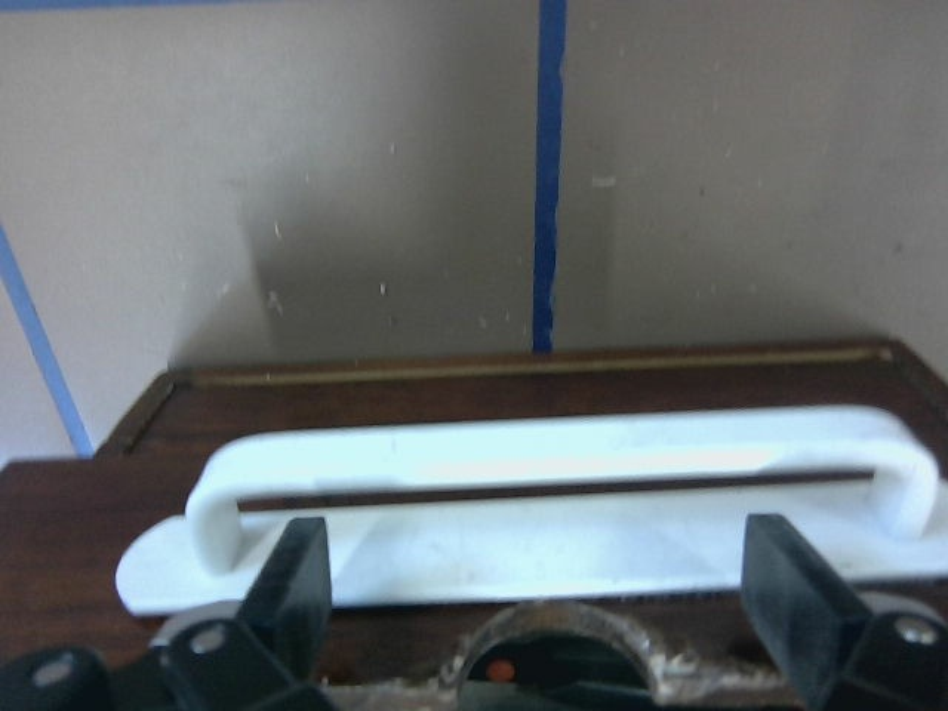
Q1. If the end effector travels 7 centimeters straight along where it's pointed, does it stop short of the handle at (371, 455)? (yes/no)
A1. no

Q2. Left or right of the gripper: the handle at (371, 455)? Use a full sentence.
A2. The side of the gripper that the handle at (371, 455) is on is the left.

